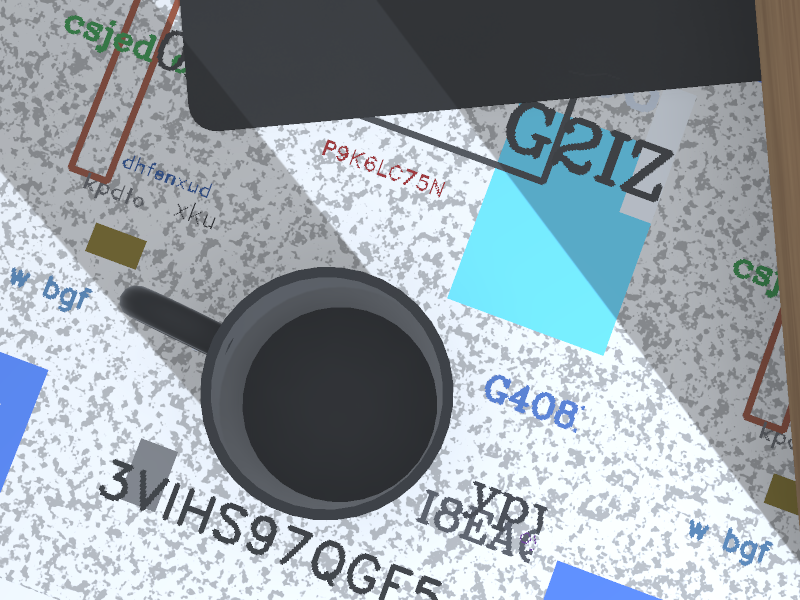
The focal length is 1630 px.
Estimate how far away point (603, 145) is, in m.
0.56
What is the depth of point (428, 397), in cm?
54.7
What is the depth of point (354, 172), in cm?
55.9
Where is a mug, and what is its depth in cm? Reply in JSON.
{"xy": [316, 388], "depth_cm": 54.8}
